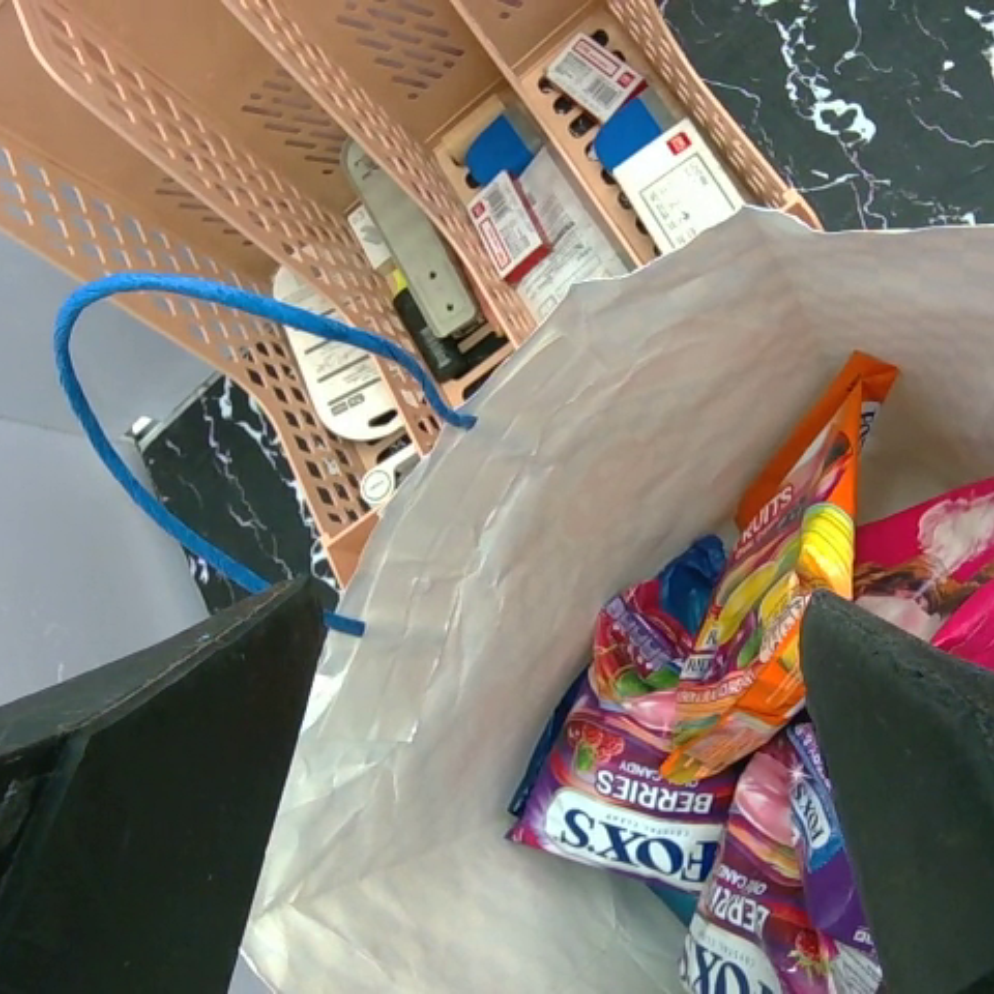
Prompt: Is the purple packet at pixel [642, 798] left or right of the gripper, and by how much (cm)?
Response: Right by 3.6 cm

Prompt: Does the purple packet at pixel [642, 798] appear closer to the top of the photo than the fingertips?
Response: No

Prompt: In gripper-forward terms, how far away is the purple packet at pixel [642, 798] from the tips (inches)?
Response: About 1.9 in

